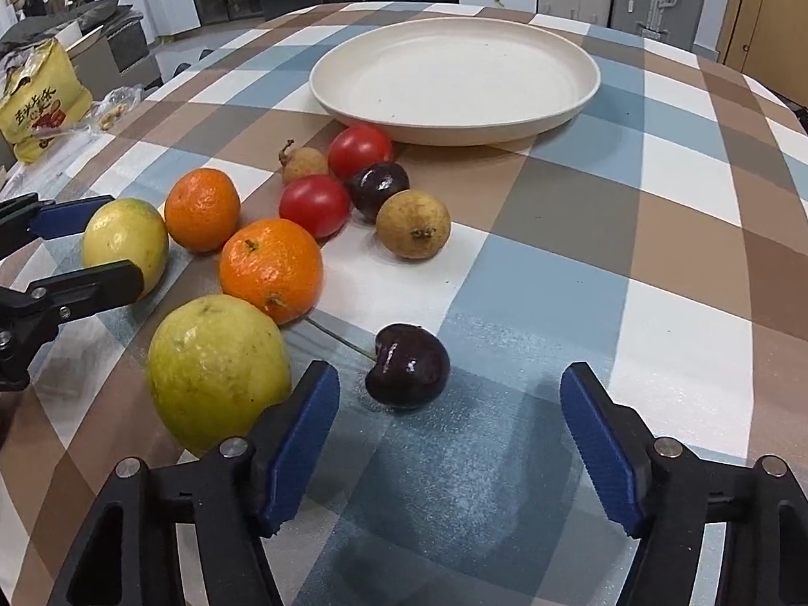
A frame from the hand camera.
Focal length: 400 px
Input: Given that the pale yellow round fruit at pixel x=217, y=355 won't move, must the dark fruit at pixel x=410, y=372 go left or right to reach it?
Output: Left
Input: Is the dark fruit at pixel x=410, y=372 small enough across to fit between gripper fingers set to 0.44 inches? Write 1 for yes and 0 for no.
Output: 0
